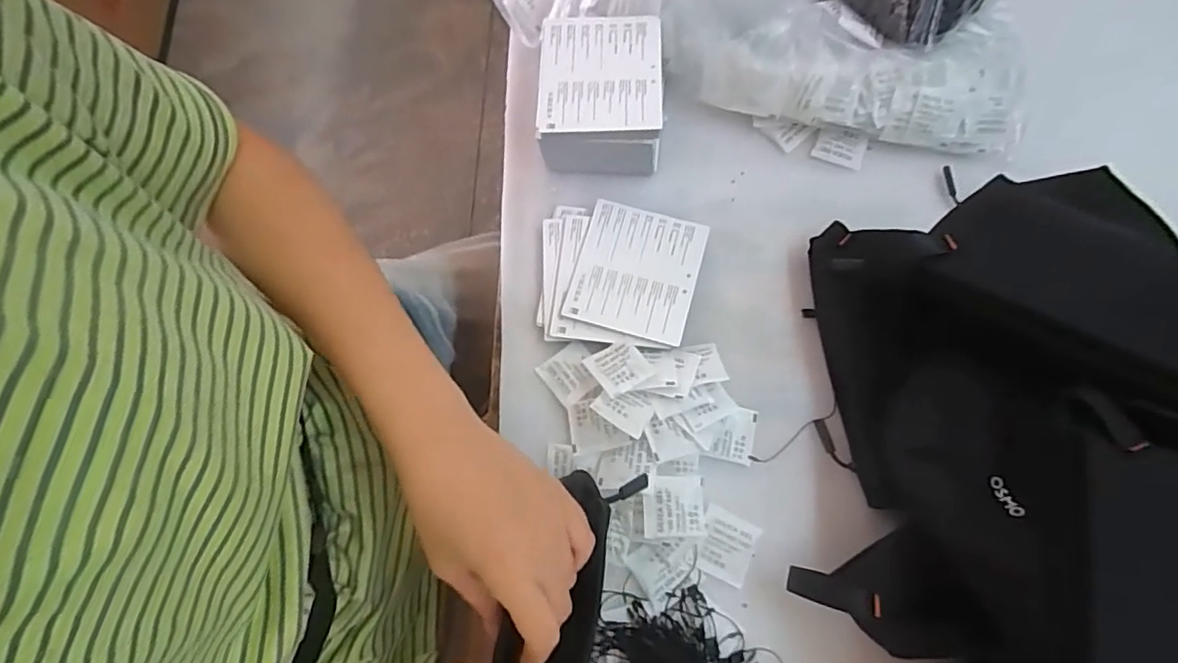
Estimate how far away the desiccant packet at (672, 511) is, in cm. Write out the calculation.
Edge pixels: (642, 506), (704, 506)
Physical size ~ 4.1 cm
Size in the image = 704 - 642 = 62 px
Focal length ~ 570 px
Depth = focal length * physical size / size in the image = 570 * 4.1 / 62 = 37.7 cm
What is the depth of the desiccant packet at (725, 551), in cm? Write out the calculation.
Edge pixels: (736, 515), (713, 577)
Physical size ~ 4.4 cm
Size in the image = sqrt((736 - 713)**2 + (577 - 515)**2) = 66 px
Depth = focal length * physical size / size in the image = 570 * 4.4 / 66 = 38.0 cm
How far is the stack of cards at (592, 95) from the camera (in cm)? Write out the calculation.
Edge pixels: (600, 16), (600, 174)
Physical size ~ 12.4 cm
Size in the image = 174 - 16 = 158 px
Depth = focal length * physical size / size in the image = 570 * 12.4 / 158 = 44.7 cm
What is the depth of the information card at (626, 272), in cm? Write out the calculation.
Edge pixels: (653, 212), (622, 334)
Physical size ~ 9.5 cm
Size in the image = sqrt((653 - 622)**2 + (334 - 212)**2) = 126 px
Depth = focal length * physical size / size in the image = 570 * 9.5 / 126 = 43.0 cm
